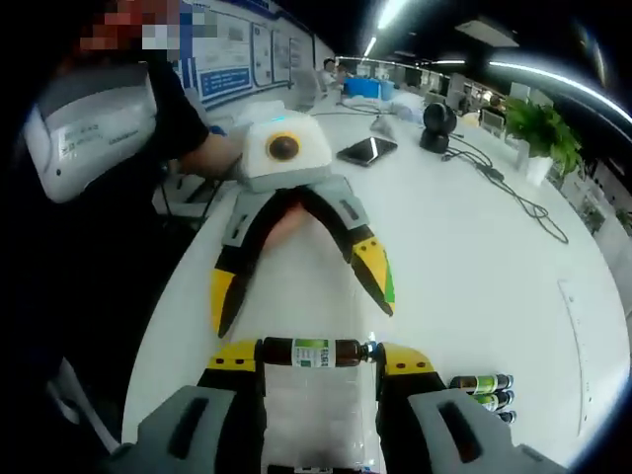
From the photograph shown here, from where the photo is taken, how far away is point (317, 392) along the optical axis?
0.13 m

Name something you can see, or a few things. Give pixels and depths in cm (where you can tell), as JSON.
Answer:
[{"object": "clear tray", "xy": [316, 425]}, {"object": "tabletop", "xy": [474, 257], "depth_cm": 22.2}, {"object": "loose bottles", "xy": [482, 391]}, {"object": "dark phone", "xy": [367, 150], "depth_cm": 41.0}]

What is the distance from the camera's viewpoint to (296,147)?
145 millimetres

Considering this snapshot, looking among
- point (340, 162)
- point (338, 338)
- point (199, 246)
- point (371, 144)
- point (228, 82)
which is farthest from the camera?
point (228, 82)

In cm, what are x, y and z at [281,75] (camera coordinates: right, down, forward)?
(-80.4, -295.1, 273.2)

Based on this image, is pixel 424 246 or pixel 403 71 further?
pixel 403 71

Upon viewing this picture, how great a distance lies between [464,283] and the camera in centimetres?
19.5

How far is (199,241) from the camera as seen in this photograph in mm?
232

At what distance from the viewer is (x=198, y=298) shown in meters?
0.18

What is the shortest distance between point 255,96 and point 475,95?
16.660 feet

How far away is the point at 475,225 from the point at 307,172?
0.27 metres

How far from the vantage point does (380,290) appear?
0.13 meters

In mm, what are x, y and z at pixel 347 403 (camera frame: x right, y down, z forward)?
(14, 119, 122)

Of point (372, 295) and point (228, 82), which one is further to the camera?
point (228, 82)

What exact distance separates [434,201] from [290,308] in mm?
269

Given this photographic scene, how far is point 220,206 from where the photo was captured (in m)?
0.28

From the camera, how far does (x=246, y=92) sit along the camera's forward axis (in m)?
1.97

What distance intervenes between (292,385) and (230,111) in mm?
2522
